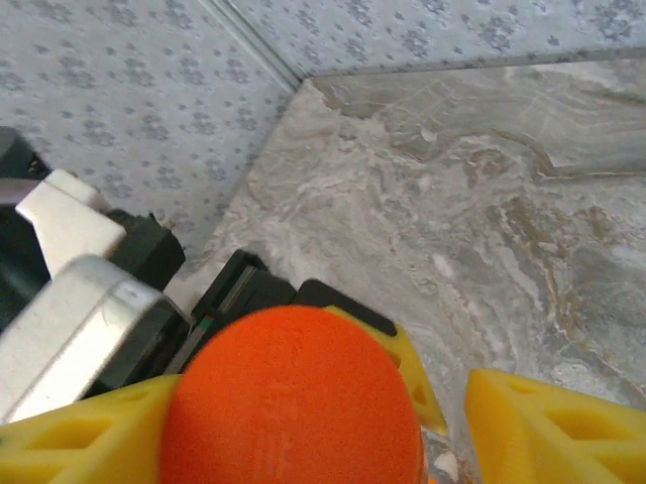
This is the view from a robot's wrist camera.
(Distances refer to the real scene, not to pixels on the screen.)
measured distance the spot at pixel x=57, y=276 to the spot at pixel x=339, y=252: 417 mm
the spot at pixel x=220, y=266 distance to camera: 648 mm
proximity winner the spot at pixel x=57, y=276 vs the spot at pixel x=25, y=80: The spot at pixel x=57, y=276
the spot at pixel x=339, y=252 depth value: 497 mm
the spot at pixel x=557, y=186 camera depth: 363 mm
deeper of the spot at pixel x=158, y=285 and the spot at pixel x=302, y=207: The spot at pixel x=302, y=207
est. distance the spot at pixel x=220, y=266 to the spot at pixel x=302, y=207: 178 mm
